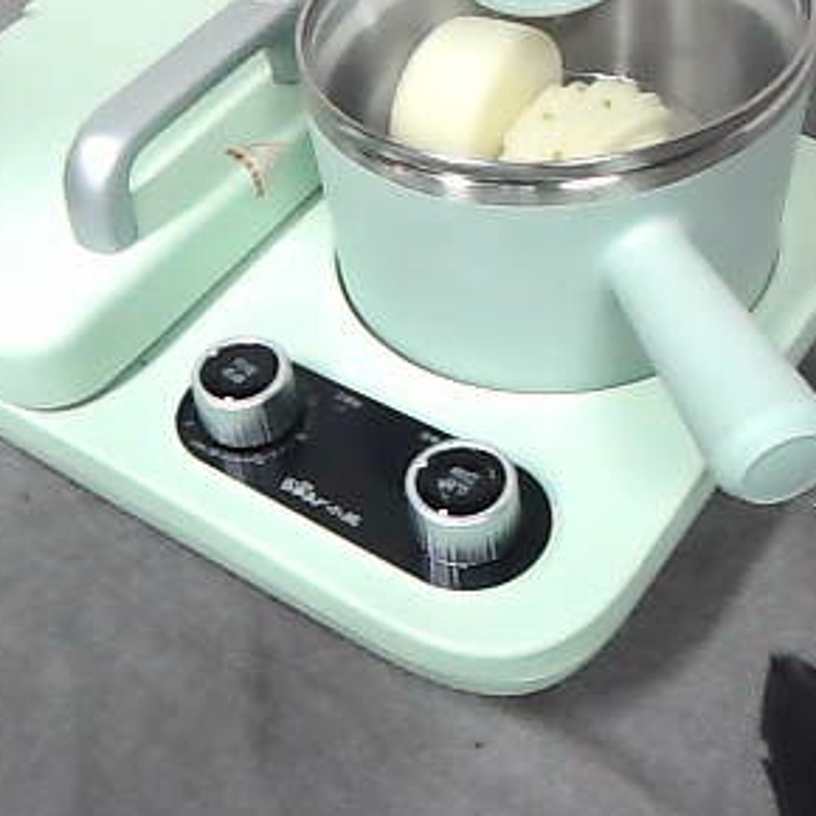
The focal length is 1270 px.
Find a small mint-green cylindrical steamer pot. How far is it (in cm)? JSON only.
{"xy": [614, 268], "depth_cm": 35.6}
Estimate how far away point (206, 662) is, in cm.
42.4
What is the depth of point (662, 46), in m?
0.412
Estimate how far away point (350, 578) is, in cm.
37.4
